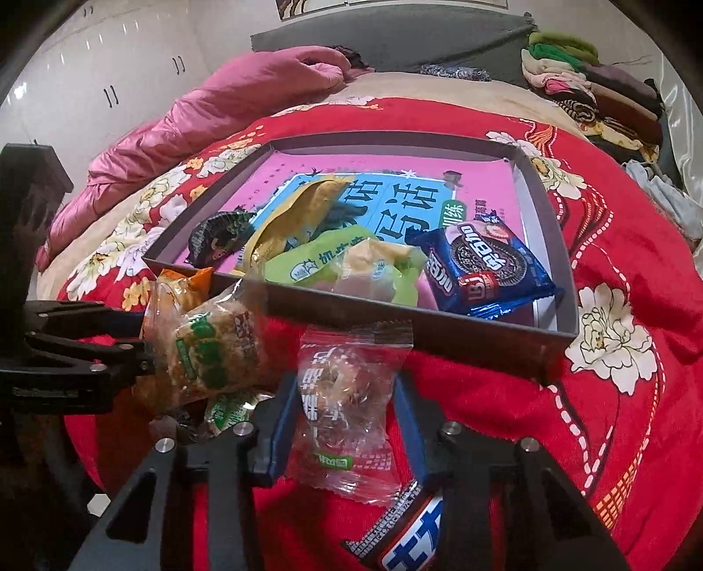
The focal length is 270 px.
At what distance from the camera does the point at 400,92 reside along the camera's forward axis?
2.004 ft

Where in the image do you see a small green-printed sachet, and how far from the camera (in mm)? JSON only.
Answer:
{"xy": [231, 410], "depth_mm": 121}

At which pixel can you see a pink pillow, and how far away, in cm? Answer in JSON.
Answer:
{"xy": [219, 101], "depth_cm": 51.7}

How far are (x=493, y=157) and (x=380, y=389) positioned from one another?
25.7 centimetres

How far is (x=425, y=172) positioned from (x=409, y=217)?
8.1 centimetres

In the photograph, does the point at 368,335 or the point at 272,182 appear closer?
the point at 368,335

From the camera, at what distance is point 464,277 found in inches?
4.67

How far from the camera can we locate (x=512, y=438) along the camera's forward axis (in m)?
0.093

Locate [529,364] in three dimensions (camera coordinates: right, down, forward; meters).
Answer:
(0.087, 0.027, 0.106)

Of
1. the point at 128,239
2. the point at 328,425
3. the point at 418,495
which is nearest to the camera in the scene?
the point at 418,495

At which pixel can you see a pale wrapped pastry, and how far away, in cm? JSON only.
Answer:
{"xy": [374, 263], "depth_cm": 12.8}

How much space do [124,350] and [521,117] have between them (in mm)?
696

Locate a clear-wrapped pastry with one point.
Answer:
(346, 395)

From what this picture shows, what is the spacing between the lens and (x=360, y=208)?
8.09 inches

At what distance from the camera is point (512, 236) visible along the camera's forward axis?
0.416ft

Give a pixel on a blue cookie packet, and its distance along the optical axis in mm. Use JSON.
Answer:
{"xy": [488, 268], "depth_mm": 119}

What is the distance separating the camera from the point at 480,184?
204 mm

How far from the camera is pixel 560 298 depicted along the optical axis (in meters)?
0.108

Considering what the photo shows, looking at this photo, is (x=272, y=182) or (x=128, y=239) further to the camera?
(x=128, y=239)

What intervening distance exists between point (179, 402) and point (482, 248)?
0.178 m

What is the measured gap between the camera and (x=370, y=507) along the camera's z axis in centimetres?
8.9

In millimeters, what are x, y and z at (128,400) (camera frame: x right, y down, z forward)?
(-152, 65, 131)

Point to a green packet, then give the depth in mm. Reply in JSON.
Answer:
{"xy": [307, 259], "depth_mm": 151}
